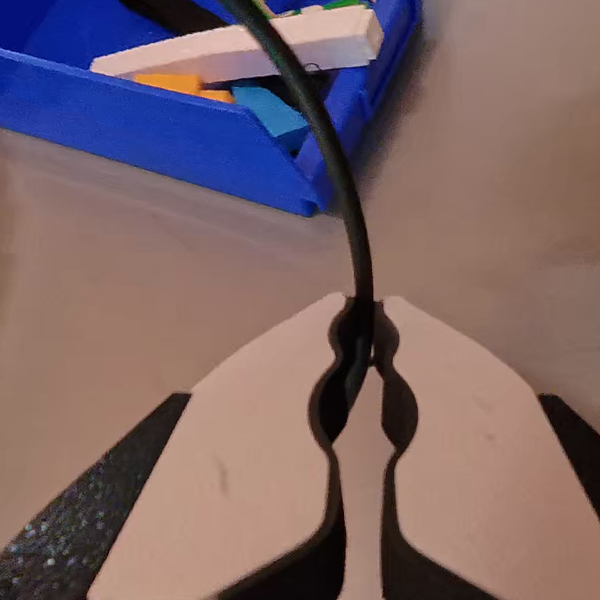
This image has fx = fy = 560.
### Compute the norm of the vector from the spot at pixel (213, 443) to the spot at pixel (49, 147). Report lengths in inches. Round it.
Around 15 inches.

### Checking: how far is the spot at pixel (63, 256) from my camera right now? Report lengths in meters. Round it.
Around 0.37 meters.

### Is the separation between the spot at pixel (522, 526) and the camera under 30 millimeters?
No.

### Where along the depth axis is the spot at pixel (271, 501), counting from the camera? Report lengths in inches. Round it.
Around 3 inches.

